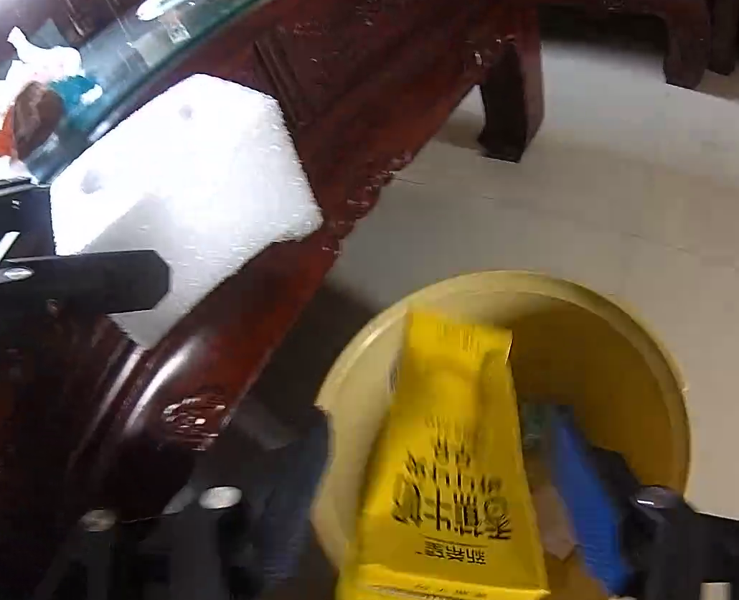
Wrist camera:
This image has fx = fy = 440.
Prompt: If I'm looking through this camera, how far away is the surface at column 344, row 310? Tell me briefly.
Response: The surface at column 344, row 310 has a depth from the camera of 73.6 centimetres.

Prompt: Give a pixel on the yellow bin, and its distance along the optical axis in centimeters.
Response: column 643, row 336, 28.0 centimetres

